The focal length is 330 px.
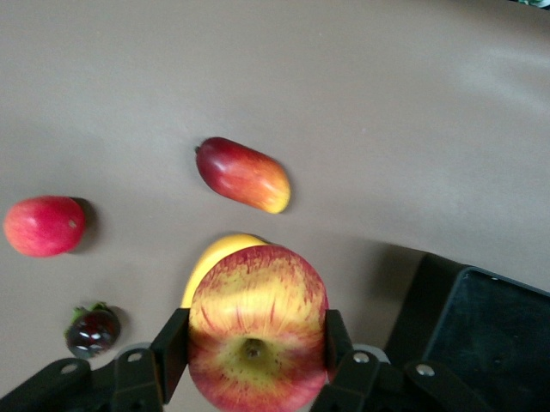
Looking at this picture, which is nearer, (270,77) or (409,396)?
(409,396)

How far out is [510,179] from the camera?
42.3 cm

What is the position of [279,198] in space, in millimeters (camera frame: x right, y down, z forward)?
(2, -13, 387)

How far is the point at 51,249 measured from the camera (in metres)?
0.38

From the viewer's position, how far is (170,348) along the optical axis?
13.0 centimetres

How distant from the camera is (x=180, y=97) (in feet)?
1.36

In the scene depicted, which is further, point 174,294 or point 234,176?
point 174,294

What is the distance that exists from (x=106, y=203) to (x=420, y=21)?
0.46 meters

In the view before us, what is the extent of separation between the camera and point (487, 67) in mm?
408

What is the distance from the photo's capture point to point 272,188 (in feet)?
1.25

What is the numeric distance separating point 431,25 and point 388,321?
0.38 meters

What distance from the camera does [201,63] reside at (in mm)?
411

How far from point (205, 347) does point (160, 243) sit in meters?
0.33

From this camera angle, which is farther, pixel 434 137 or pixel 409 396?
pixel 434 137

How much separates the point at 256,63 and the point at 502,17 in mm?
303

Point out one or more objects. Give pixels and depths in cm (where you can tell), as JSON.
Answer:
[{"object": "pinkish-red round fruit", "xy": [43, 225], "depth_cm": 36.9}, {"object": "apple", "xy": [256, 326], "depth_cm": 13.0}, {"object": "banana", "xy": [216, 256]}, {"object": "berry", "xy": [93, 330], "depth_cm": 40.5}]

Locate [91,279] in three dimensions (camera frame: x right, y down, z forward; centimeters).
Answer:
(-25.0, 9.4, 44.3)

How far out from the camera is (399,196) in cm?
42.7
